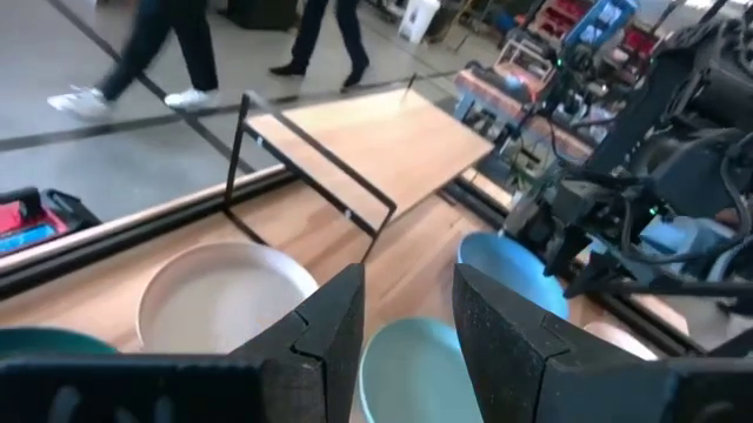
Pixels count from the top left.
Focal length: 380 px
remaining stroke from fingertips to the dark teal plate at column 25, row 341 - 147 mm.
TCP approach distance the beige plate at column 231, row 286 - 278 mm.
required lateral move for the beige plate at column 231, row 286 - Left.
the dark teal plate at column 25, row 341 side relative to gripper (left/right) - Left.
vertical aim offset for the beige plate at column 231, row 286, gripper frame - Down by 166 mm.
